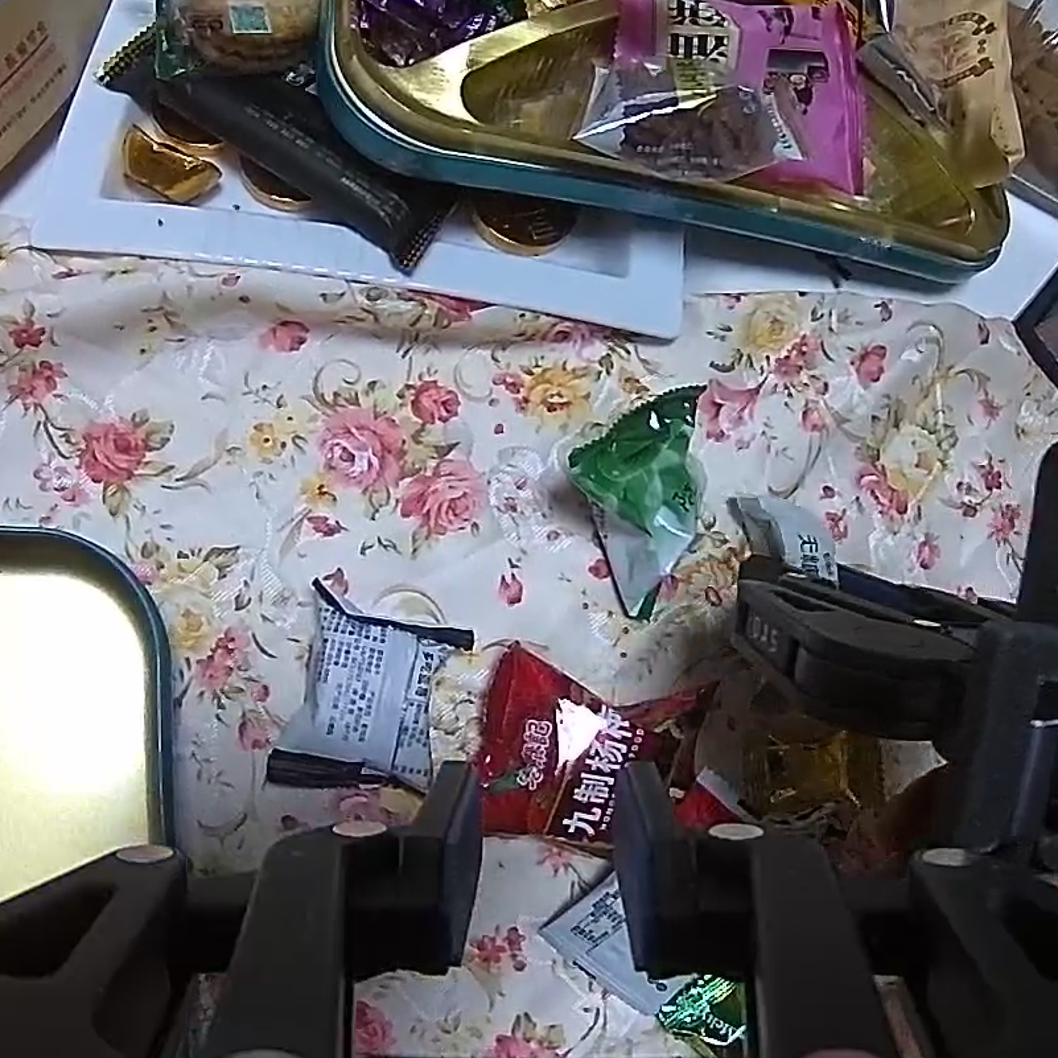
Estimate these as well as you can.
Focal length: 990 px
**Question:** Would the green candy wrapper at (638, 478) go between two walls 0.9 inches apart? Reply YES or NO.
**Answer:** NO

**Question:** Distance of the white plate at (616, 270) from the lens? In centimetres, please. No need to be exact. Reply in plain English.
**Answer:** Along the camera's viewing axis, the white plate at (616, 270) is 35 centimetres out.

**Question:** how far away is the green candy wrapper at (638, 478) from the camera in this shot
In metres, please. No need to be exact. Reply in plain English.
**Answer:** The green candy wrapper at (638, 478) sits 0.32 metres from the camera.

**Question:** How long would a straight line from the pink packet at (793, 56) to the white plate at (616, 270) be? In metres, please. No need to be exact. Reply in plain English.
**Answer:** Taking depth into account, the pink packet at (793, 56) and the white plate at (616, 270) are 0.11 metres apart.

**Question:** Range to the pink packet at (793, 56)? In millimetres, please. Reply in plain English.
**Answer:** Along the camera's viewing axis, the pink packet at (793, 56) is 330 millimetres out.

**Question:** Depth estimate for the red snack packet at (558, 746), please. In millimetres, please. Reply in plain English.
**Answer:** The red snack packet at (558, 746) is at a depth of 292 millimetres.

